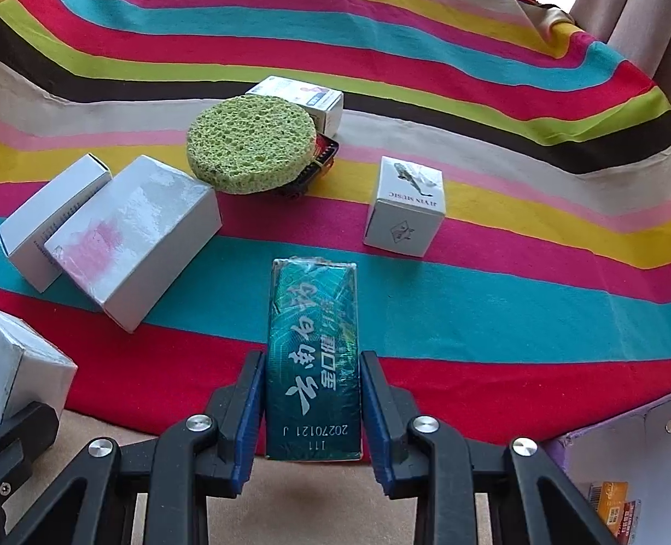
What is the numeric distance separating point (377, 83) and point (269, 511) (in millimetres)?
400

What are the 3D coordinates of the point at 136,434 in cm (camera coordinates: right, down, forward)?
(-9.2, 7.7, 12.5)

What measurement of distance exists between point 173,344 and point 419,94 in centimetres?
35.7

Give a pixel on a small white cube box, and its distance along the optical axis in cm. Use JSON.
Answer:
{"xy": [406, 205], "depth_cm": 17.5}

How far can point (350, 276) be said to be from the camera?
117 millimetres

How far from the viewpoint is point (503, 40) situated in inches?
15.37

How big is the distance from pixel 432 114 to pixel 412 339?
257 mm

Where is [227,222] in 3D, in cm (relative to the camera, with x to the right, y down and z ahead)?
(-6.7, -3.1, 20.1)

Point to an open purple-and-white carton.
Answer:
(644, 490)

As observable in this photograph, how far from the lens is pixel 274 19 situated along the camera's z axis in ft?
1.153

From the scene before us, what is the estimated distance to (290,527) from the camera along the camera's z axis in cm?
11.5

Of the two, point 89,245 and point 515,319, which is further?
point 515,319

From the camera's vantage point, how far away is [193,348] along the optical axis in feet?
0.508

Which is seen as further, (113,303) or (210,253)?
(210,253)

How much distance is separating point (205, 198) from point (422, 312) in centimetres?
13.5

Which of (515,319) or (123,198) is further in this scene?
(515,319)

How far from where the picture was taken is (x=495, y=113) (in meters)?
0.352

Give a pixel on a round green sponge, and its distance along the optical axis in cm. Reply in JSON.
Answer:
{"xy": [253, 145], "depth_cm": 17.6}

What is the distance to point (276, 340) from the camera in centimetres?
10.4

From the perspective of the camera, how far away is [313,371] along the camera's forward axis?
0.100m
